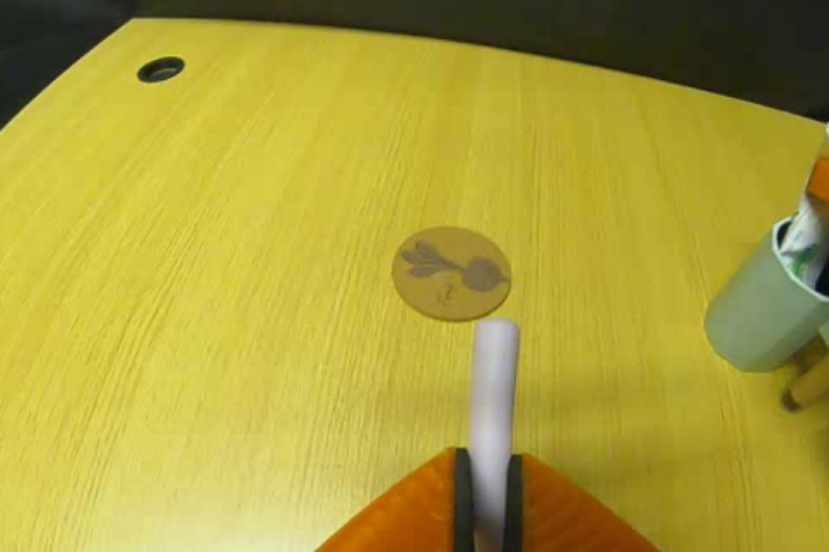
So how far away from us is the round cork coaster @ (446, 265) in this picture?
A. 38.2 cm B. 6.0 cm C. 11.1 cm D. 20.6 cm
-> A
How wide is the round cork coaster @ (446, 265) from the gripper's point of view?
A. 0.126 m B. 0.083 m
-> B
